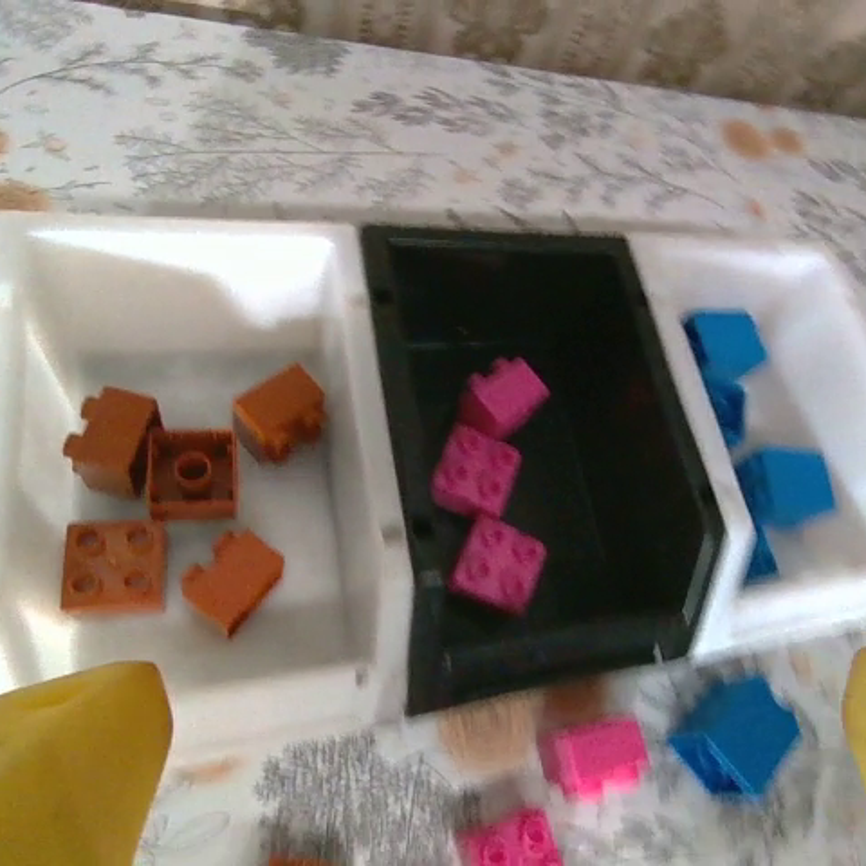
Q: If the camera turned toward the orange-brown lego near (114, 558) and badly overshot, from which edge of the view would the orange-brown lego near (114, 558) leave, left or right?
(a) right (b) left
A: a
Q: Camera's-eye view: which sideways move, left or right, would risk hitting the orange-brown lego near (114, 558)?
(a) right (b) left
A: b
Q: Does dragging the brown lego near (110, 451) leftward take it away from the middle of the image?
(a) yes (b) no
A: a
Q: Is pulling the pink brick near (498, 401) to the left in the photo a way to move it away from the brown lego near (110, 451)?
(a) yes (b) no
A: b
